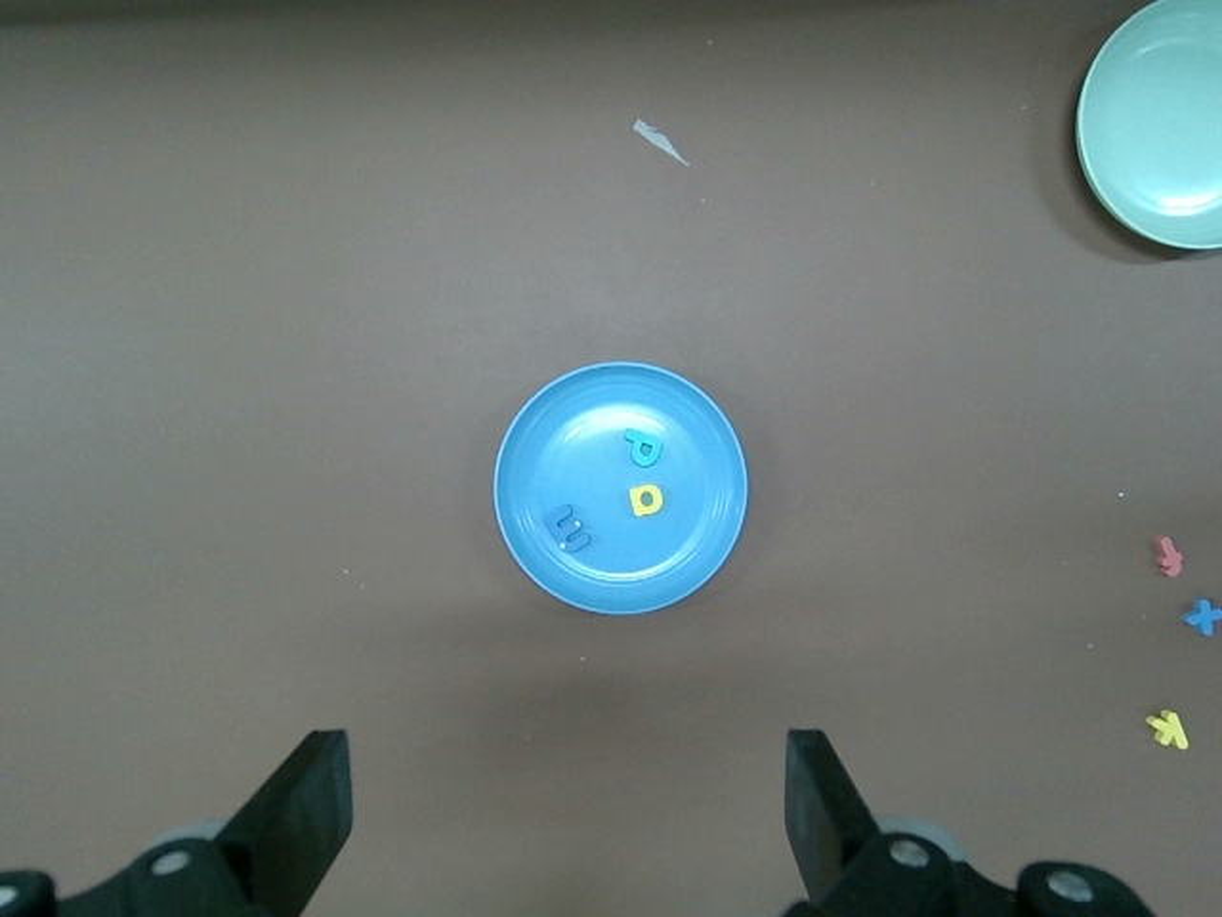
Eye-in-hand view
What would you say the width of the blue plate at <621, 467> is? Tell me briefly. -> 0.197 m, roughly.
What's the z-distance of the blue plate at <621, 467> from the camera? Tell me briefly. -> I'd say 0.597 m.
